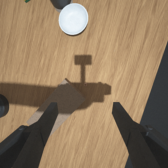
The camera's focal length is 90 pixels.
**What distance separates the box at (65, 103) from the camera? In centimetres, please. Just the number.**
26

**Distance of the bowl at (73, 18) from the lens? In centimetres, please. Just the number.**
27

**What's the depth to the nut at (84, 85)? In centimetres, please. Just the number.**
28

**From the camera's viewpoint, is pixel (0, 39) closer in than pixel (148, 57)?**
no

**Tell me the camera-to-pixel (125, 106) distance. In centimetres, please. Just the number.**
27

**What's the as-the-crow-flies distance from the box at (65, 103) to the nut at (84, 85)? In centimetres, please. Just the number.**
8

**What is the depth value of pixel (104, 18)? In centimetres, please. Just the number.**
26

